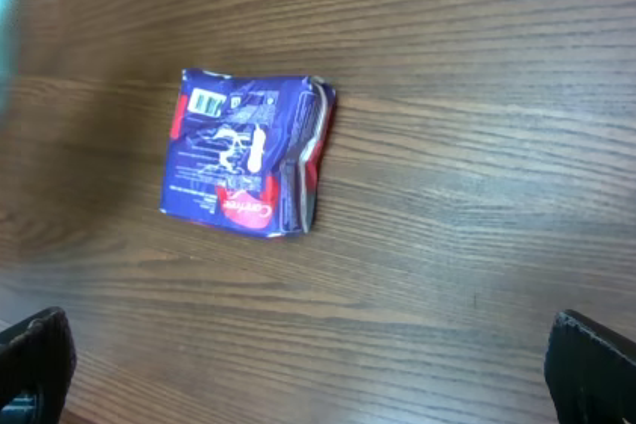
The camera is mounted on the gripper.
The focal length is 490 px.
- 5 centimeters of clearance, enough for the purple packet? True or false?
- false
